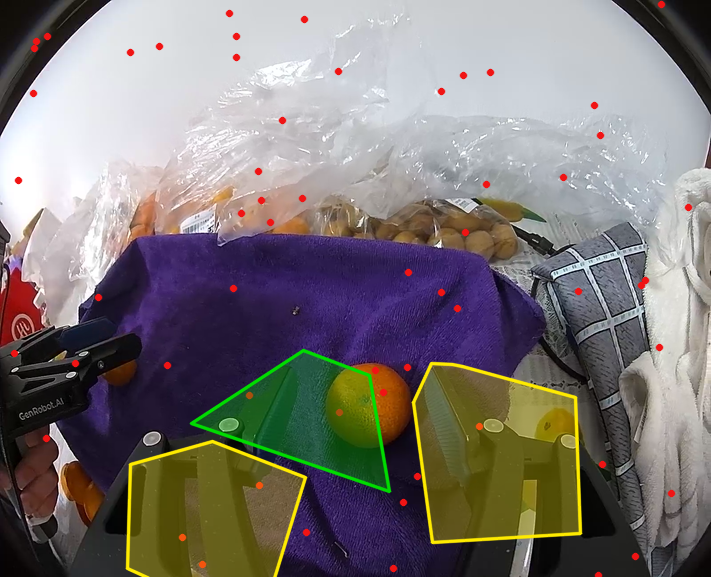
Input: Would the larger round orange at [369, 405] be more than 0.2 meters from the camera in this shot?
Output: no
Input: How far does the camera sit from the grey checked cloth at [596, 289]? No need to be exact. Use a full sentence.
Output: From the viewpoint of this photo, the grey checked cloth at [596, 289] is 0.12 meters away.
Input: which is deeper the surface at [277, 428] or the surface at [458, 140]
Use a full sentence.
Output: For the surface at [277, 428] versus the surface at [458, 140], the deeper object is the surface at [458, 140].
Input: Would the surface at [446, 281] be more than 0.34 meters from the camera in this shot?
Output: no
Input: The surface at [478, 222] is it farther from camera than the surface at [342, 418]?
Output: yes
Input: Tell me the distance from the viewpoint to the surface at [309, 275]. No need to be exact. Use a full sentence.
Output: The surface at [309, 275] appears at a camera distance of 0.18 meters.
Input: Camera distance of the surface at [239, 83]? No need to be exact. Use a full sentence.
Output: The distance between the lens and the surface at [239, 83] is 0.17 meters.
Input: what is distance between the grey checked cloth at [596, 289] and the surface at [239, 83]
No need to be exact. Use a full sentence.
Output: The surface at [239, 83] lies at a distance from the grey checked cloth at [596, 289] of about 0.33 meters.
